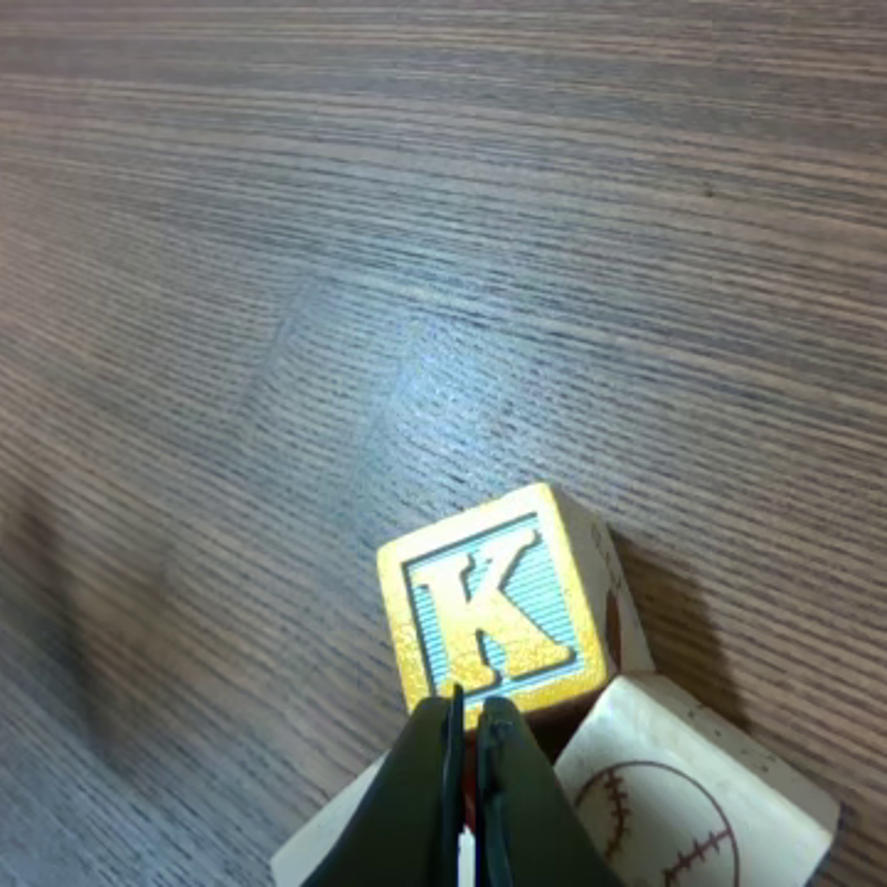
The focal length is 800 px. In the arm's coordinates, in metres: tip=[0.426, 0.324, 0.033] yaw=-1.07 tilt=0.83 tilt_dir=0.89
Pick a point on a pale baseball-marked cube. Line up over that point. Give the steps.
Pale baseball-marked cube: pixel (686, 794)
Spot straight below the gripper: (568, 727)
Offset right in the image ≈ 0.023 m
Offset up in the image ≈ -0.007 m
Image right, in the arm's axes = (cos(yaw), sin(yaw)) = (cos(-1.07), sin(-1.07)) = (0.480, -0.877)
Image up, in the arm's axes = (-sin(yaw), cos(yaw)) = (0.877, 0.480)
Move = offset right × image right + offset up × image up = 0.023 × (0.480, -0.877) + (-0.007) × (0.877, 0.480) = (0.005, -0.024) m
New position = tip + move = (0.426, 0.324) + (0.005, -0.024) = (0.431, 0.300) m
Length of the move = √(0.005² + (-0.024)²) = 0.025 m
Lined up before the move (within 0.02 m)? 0.025 ≥ 0.02, so no
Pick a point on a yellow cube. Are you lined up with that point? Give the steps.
Yellow cube: pixel (489, 619)
Spot straight below the gripper: (568, 727)
Offset right in the image ≈ -0.002 m
Offset up in the image ≈ 0.015 m
Image right, in the arm's axes = (cos(yaw), sin(yaw)) = (cos(-1.07), sin(-1.07)) = (0.480, -0.877)
Image up, in the arm's axes = (-sin(yaw), cos(yaw)) = (0.877, 0.480)
Move = offset right × image right + offset up × image up = -0.002 × (0.480, -0.877) + 0.015 × (0.877, 0.480) = (0.012, 0.009) m
New position = tip + move = (0.426, 0.324) + (0.012, 0.009) = (0.438, 0.333) m
Length of the move = √(0.012² + 0.009²) = 0.015 m
Lined up (within 0.02 m)? 0.015 < 0.02, so yes
